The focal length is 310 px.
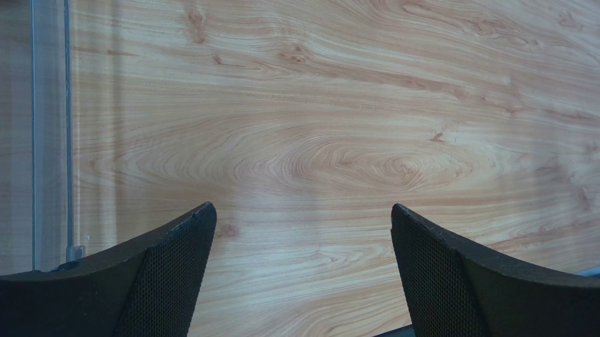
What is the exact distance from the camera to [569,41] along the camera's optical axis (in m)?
0.527

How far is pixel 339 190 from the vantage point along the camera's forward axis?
0.293 meters

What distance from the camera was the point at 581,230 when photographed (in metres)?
0.496

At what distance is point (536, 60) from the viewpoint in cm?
47.5

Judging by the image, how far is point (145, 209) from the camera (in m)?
0.219

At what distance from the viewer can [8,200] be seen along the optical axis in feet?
0.612

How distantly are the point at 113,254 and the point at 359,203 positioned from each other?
244 millimetres

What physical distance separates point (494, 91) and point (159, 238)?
0.467 m

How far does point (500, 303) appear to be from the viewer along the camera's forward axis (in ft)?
0.215

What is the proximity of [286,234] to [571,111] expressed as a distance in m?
0.552

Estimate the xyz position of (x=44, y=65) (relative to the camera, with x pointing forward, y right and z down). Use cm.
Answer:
(19.9, -17.2, -7.0)

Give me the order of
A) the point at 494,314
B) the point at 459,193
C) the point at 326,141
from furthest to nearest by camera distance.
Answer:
the point at 459,193, the point at 326,141, the point at 494,314

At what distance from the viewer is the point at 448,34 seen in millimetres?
385

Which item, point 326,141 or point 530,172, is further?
point 530,172

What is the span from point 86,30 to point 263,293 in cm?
23.7

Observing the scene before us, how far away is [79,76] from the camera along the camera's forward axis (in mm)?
208

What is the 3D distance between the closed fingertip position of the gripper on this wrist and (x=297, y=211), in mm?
124

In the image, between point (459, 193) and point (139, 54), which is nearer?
point (139, 54)

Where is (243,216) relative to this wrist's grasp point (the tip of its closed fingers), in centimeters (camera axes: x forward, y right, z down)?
(10.2, -4.9, 1.8)

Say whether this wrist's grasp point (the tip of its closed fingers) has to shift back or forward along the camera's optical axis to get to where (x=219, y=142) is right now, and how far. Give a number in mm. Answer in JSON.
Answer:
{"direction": "forward", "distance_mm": 98}

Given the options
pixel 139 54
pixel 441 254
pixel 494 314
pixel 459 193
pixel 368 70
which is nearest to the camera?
pixel 494 314

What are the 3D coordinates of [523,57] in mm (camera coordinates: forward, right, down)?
(459, 334, -175)

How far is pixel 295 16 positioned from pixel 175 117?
0.150 m

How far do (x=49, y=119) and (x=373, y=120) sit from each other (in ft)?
0.887

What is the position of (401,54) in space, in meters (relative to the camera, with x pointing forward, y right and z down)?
(0.345, 0.110, -0.134)

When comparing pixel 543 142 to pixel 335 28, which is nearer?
pixel 335 28

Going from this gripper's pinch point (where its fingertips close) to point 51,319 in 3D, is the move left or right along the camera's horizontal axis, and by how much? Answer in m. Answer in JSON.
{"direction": "left", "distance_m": 0.045}
